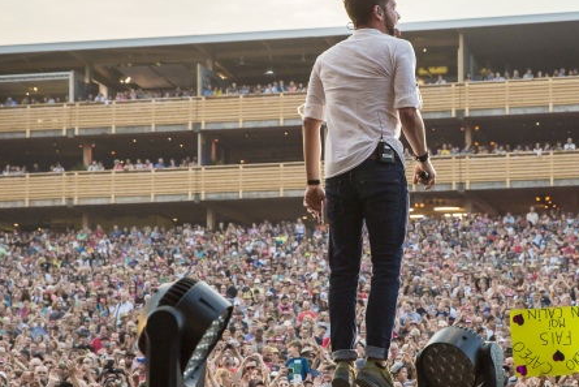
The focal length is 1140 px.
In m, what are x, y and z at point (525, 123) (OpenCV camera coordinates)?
(8.05, -2.41, 38.48)

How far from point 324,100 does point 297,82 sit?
37.4 metres

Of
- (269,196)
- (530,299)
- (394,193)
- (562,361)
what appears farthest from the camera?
(269,196)

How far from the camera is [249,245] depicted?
3085 centimetres

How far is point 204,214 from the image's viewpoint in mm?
41358

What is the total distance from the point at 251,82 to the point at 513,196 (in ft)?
37.0

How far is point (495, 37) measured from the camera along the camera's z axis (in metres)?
37.5

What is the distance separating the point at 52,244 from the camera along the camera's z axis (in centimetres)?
3420

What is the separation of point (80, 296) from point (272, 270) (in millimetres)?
4720

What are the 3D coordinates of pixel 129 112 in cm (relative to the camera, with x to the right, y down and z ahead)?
(-557, -282, 4014)

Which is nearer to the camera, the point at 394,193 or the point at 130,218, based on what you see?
the point at 394,193

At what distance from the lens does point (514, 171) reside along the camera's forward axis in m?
36.0

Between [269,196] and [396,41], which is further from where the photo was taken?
[269,196]

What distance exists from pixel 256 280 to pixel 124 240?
778cm

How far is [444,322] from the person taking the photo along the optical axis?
60.3ft

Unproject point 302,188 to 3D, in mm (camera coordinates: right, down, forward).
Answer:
(437, -174, 38054)

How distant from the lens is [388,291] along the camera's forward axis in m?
3.95

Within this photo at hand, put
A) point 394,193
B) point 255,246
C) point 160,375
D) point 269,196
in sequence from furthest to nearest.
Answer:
1. point 269,196
2. point 255,246
3. point 394,193
4. point 160,375

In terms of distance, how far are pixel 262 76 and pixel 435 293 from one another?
2163 centimetres

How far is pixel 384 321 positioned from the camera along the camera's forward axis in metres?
3.93

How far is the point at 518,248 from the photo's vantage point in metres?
27.0

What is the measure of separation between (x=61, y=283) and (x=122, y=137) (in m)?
13.6

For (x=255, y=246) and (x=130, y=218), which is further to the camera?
(x=130, y=218)
